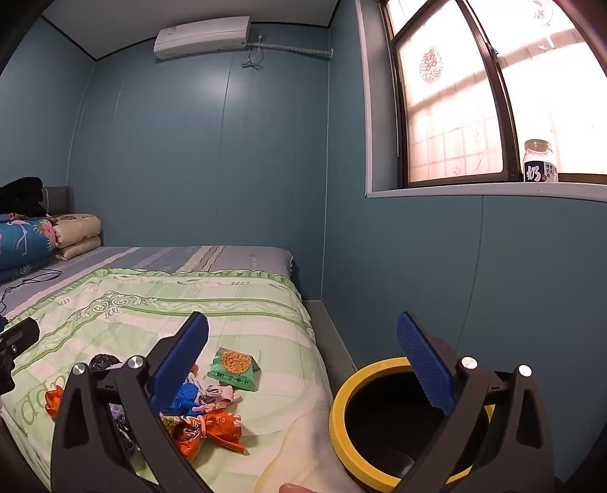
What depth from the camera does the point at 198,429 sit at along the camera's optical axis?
7.35 inches

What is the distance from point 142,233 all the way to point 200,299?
4.935 ft

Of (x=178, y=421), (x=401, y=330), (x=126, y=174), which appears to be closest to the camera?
(x=401, y=330)

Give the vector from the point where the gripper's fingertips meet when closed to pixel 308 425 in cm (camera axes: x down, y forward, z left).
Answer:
(21.5, 12.8, -0.6)

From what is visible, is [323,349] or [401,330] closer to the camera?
[401,330]

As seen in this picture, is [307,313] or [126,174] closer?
[307,313]

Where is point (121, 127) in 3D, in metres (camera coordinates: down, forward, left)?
(-1.107, 1.454, 1.687)

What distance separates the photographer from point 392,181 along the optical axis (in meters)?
1.028

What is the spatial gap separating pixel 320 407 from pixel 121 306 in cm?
65.0

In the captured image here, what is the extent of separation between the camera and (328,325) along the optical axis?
153.9cm

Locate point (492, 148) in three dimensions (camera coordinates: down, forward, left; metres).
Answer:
(-0.291, 0.473, -0.561)

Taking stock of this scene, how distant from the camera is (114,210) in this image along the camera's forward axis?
5.212 ft

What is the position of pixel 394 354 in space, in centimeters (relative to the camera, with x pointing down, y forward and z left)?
(38.5, 72.3, -32.4)

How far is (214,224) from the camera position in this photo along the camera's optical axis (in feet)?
5.728

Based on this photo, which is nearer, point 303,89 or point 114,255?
point 114,255

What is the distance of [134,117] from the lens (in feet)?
4.801

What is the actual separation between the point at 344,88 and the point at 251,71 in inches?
34.86

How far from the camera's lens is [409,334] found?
93mm

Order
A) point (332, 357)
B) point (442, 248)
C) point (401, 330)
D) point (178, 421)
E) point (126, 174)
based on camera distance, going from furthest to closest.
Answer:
1. point (126, 174)
2. point (332, 357)
3. point (442, 248)
4. point (178, 421)
5. point (401, 330)

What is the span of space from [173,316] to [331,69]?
2.090m

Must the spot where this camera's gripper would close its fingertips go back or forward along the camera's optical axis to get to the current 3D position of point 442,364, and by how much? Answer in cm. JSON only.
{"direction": "back", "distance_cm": 6.3}

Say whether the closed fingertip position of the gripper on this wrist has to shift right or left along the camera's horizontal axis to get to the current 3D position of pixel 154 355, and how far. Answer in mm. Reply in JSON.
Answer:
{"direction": "left", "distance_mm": 56}

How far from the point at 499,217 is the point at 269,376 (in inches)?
20.39

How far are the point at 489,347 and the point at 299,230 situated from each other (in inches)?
62.87

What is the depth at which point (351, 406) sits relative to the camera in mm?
296

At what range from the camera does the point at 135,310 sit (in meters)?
0.544

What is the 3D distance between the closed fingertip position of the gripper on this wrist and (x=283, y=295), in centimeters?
62.2
